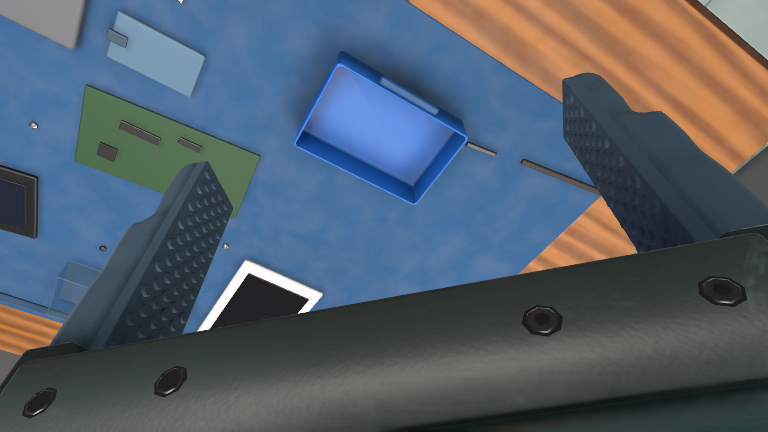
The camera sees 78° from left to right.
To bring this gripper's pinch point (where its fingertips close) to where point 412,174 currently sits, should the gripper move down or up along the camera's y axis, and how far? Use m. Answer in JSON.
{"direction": "up", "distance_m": 0.036}

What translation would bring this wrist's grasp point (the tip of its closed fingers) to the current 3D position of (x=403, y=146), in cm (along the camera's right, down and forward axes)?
(2.6, -7.0, 47.9)

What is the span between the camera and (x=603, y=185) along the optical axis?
118mm

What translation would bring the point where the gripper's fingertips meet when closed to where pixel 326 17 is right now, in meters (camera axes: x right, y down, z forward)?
(-0.064, -0.201, 0.383)

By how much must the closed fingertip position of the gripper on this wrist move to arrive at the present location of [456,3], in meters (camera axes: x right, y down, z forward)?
(0.081, -0.215, 0.378)

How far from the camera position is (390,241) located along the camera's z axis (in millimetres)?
732

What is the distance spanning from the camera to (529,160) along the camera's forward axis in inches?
25.51

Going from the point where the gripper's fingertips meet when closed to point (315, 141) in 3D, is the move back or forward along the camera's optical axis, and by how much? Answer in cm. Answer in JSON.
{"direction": "forward", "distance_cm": 46.1}

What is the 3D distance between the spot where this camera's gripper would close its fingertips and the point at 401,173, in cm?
50.6

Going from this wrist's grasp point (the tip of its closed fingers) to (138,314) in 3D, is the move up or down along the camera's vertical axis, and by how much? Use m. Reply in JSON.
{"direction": "down", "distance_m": 0.043}

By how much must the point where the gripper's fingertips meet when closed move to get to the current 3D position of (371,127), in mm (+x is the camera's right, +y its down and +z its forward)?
(-16, -92, 461)

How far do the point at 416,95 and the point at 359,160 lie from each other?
0.13m

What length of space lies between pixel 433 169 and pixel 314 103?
0.18 m

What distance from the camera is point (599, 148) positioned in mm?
117

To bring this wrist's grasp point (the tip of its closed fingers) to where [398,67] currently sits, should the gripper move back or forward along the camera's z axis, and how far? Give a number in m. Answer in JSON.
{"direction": "forward", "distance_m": 0.418}

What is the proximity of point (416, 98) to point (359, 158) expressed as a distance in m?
0.13

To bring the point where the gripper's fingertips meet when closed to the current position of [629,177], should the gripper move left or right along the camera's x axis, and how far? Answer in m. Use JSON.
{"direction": "right", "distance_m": 0.053}

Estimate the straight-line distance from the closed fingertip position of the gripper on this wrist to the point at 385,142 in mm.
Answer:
481

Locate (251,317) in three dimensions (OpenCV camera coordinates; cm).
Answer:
(-22.8, 17.4, 81.8)

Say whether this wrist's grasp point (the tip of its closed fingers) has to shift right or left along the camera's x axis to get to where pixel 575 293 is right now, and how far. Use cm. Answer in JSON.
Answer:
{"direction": "right", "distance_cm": 2.5}
